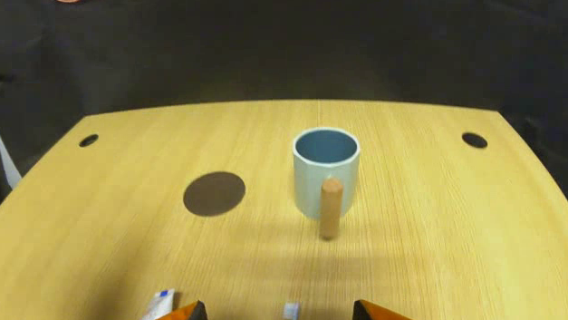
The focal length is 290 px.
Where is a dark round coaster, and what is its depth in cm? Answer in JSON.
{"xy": [213, 194], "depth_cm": 41.6}
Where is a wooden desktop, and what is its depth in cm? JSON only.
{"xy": [463, 260], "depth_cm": 28.2}
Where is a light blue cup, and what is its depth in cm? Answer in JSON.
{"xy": [324, 165], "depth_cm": 30.6}
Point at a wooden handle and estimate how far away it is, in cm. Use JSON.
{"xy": [332, 208], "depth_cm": 29.8}
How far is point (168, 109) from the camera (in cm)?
66.4
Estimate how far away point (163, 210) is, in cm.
39.9
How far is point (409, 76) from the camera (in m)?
0.564
